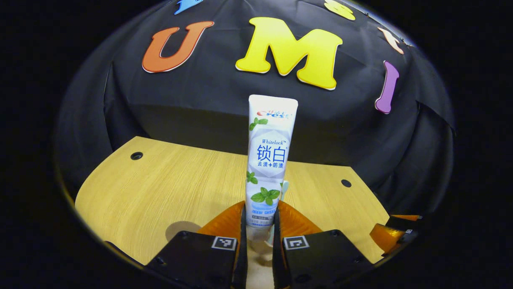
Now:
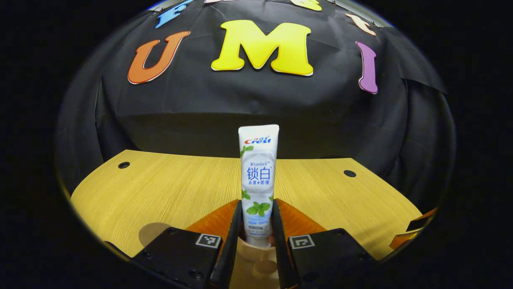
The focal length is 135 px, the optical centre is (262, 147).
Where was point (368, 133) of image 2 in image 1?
[371, 147]
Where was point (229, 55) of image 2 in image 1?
[255, 56]
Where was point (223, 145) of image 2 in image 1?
[239, 145]
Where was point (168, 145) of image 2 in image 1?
[183, 138]
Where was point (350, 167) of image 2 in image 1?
[348, 176]
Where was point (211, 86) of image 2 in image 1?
[234, 87]
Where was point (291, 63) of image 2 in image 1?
[317, 75]
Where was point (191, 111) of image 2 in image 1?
[211, 109]
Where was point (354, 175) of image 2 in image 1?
[350, 185]
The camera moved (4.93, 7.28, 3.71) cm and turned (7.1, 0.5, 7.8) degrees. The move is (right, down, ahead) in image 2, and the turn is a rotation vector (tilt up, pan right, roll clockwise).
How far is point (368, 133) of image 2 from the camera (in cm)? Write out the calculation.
Match in image 1: (371, 147)
Lens distortion: too large to triangulate
Depth ~ 53.9 cm
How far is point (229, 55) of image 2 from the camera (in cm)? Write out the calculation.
Match in image 1: (255, 56)
Lens distortion: too large to triangulate
Depth ~ 36.7 cm
